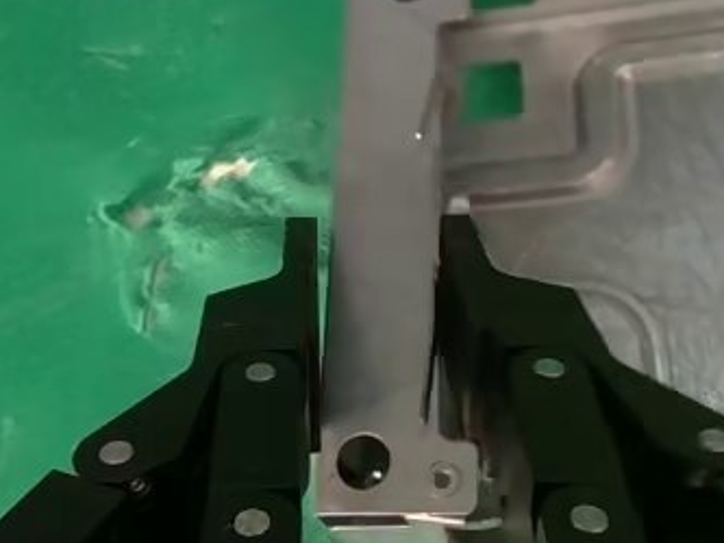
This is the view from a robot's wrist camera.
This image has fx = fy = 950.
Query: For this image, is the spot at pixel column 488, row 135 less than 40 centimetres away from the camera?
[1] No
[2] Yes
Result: [2] Yes
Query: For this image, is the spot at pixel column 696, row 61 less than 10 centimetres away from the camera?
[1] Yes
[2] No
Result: [2] No
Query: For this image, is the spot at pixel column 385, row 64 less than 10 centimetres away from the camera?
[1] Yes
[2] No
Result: [2] No
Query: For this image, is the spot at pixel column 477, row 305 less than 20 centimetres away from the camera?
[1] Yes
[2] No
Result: [1] Yes
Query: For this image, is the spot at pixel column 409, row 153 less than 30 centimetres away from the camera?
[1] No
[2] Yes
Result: [2] Yes
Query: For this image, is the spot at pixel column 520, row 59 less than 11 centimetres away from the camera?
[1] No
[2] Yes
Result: [1] No
